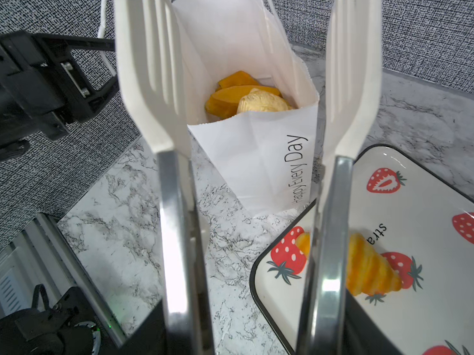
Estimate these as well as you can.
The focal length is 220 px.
How far must you still advance to be level with the strawberry-print tray near (427, 286)? Answer: 14.3 centimetres
How far do the fingertips need to slide left or right to match up with the strawberry-print tray near (427, 286)? Answer: right 23.8 centimetres
Does the robot need to move its hand up or down, as its camera sees things, to point at the strawberry-print tray near (427, 286)? Answer: down
